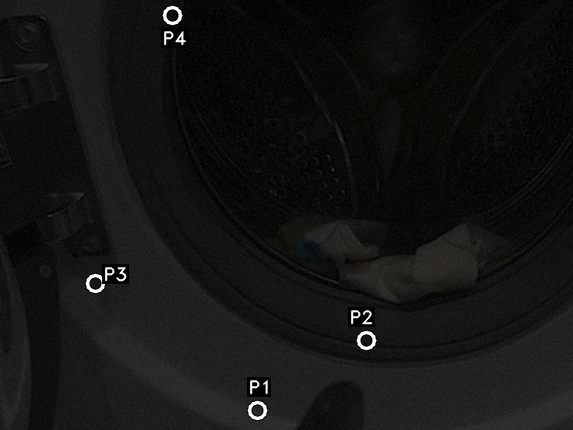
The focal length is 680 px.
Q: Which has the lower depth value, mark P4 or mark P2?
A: mark P4
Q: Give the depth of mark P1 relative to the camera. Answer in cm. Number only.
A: 51.3
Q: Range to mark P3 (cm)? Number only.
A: 48.6
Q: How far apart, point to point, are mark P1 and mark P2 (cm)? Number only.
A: 9.8
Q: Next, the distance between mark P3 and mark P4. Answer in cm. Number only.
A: 18.2
